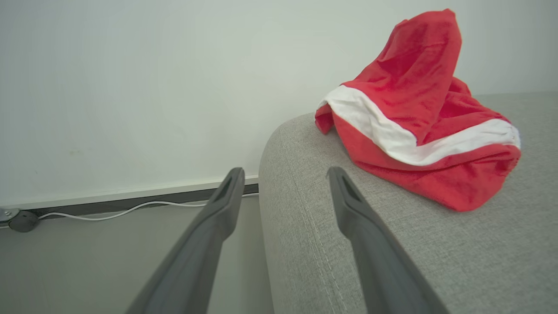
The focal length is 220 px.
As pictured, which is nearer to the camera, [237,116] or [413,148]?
[413,148]

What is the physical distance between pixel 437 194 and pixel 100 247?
0.69 meters

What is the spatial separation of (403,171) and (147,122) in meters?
0.52

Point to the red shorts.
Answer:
(418, 130)

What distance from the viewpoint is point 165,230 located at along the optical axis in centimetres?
54.5

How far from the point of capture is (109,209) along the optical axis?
1.963 feet

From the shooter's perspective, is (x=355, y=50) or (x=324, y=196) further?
(x=355, y=50)

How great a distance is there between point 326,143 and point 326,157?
0.097 ft

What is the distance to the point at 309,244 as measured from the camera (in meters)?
0.19

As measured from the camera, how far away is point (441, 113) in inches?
8.13

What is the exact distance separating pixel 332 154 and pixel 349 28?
0.32 meters

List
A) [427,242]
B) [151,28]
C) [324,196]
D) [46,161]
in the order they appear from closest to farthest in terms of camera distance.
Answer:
[427,242], [324,196], [151,28], [46,161]

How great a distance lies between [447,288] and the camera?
0.425 ft

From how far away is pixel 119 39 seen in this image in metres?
0.38

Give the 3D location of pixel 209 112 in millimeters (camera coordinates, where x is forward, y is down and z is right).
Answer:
(493, -96, -159)

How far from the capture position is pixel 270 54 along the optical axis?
1.408ft

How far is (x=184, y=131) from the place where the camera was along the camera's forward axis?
0.52m

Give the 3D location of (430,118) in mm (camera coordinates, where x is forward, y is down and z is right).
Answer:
(174, -29, 123)
